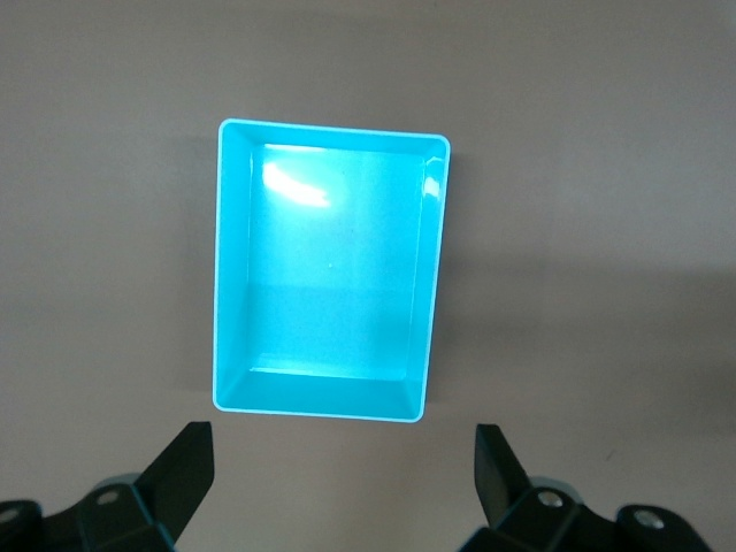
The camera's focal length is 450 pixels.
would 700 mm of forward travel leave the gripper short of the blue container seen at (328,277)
No.
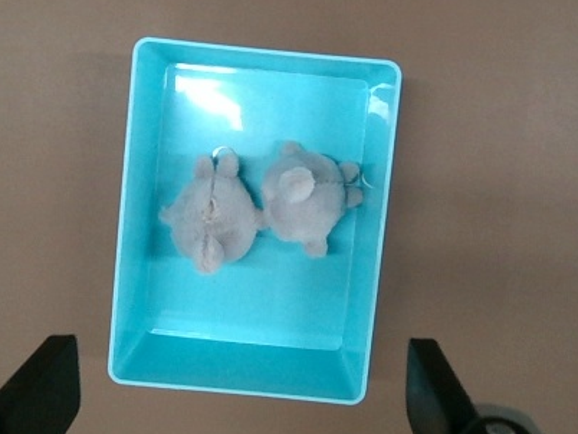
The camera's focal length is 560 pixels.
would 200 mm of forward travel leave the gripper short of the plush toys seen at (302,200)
Yes.
